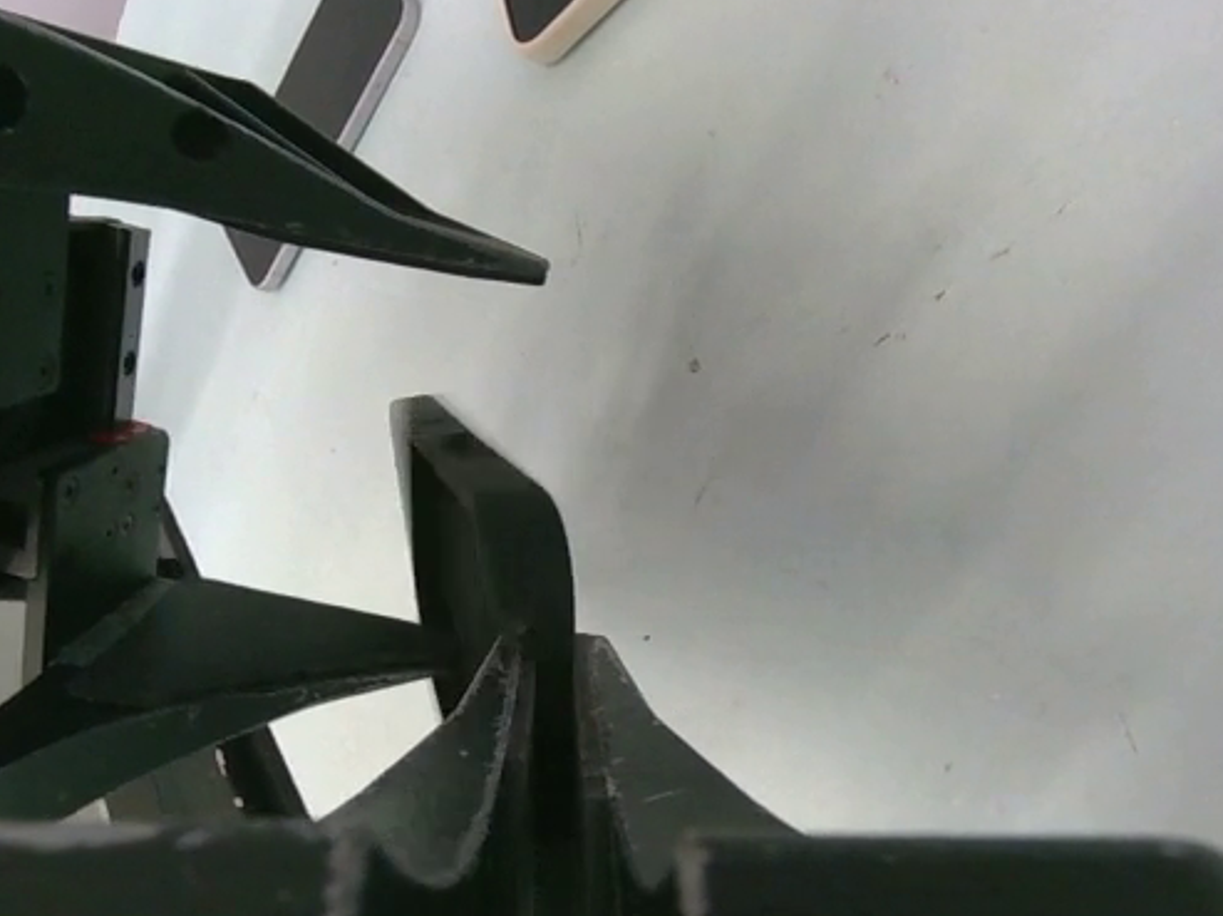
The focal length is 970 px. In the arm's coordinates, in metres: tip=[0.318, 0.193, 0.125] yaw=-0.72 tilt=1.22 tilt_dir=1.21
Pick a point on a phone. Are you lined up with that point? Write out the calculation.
Phone: at (351, 50)
Spot straight below the gripper: (891, 674)
Error right in the image: about -0.215 m
Error up in the image: about 0.271 m
Image right, in the arm's axes = (cos(yaw), sin(yaw)) = (cos(-0.72), sin(-0.72)) = (0.752, -0.659)
Image up, in the arm's axes = (-sin(yaw), cos(yaw)) = (0.659, 0.752)
Move = error right * image right + error up * image up = -0.215 * (0.752, -0.659) + 0.271 * (0.659, 0.752) = (0.017, 0.345) m
New position = tip + move = (0.318, 0.193) + (0.017, 0.345) = (0.335, 0.538) m
Length of the move = sqrt(0.017^2 + 0.345^2) = 0.345 m
Lined up (within 0.02 m)? 0.345 >= 0.02, so no
